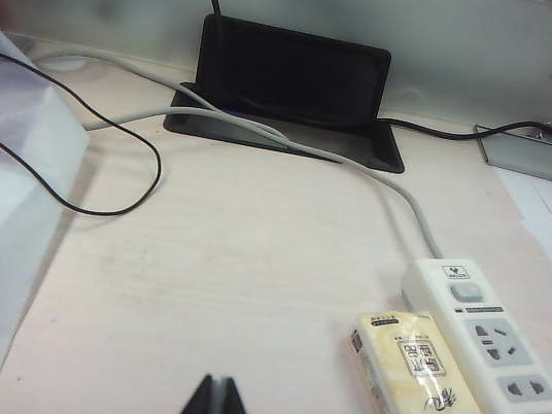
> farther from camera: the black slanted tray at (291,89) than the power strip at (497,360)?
yes
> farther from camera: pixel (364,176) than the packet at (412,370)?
yes
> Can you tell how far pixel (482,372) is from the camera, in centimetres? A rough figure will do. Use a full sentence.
The z-distance from the camera to pixel (482,372) is 29cm.
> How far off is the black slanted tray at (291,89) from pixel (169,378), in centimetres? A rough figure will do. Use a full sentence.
The straight-line distance between pixel (169,378) and the black slanted tray at (291,89) is 38cm.
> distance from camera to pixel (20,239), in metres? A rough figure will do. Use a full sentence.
The camera is separated from pixel (20,239) by 0.31m.
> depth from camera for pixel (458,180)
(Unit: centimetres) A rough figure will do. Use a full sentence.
The estimated depth of pixel (458,180) from the camera is 52cm.
